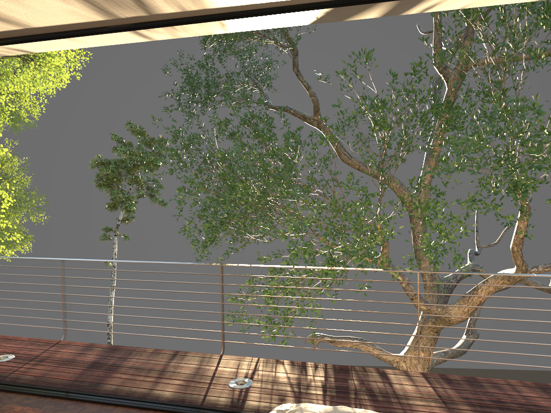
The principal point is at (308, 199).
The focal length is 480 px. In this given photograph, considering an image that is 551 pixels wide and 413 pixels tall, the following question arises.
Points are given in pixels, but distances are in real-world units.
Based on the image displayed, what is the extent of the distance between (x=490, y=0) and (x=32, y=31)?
2.95 m

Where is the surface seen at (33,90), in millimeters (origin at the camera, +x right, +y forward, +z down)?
(-6615, 11416, -2626)

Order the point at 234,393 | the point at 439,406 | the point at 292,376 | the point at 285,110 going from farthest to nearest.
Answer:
the point at 285,110 → the point at 292,376 → the point at 234,393 → the point at 439,406

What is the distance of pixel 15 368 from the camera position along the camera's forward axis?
3.82m

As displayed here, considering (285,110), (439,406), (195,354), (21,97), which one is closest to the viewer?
(439,406)

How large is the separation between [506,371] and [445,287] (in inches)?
618

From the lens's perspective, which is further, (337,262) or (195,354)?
(337,262)

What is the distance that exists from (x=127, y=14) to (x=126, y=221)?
21.8 metres

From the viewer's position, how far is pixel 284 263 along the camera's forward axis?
6.54 metres

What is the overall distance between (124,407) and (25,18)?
8.11 feet

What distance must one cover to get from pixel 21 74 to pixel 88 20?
7.50 metres

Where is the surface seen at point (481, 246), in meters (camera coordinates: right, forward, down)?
(5.13, 14.14, 1.40)

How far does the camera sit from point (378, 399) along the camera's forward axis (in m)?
3.17

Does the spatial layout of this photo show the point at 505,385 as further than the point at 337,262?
No

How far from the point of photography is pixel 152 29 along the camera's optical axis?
331 centimetres

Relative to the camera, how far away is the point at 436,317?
35.2 ft

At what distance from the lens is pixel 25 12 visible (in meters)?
2.57

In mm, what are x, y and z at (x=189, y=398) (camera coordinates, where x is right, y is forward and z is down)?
(-813, 3226, 1353)

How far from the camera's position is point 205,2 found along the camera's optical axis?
2560 millimetres

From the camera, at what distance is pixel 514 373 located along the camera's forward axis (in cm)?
2377

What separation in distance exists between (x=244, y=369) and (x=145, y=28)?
258cm

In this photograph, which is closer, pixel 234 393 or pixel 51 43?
pixel 234 393

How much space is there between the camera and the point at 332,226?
6882mm
